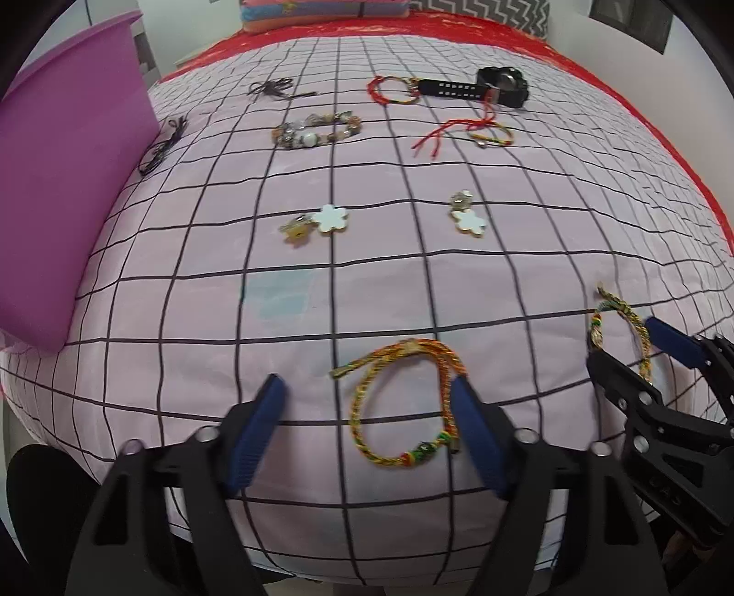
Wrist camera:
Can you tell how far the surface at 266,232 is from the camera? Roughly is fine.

15cm

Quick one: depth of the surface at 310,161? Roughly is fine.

18cm

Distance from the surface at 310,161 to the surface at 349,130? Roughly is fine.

5cm

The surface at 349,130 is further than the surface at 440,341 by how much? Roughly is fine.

8cm

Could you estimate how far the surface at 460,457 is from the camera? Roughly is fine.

10cm

